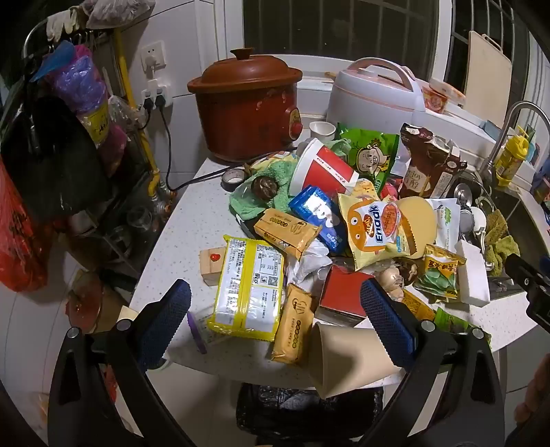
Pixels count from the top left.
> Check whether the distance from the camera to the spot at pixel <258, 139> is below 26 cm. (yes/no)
no
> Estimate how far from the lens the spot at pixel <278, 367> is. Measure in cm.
19.1 cm
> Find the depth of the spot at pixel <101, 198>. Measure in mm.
336 mm
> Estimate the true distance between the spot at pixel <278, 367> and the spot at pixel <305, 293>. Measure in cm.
9.1 cm
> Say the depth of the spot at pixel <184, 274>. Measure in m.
0.268 m
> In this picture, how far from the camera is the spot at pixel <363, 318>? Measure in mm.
182 mm
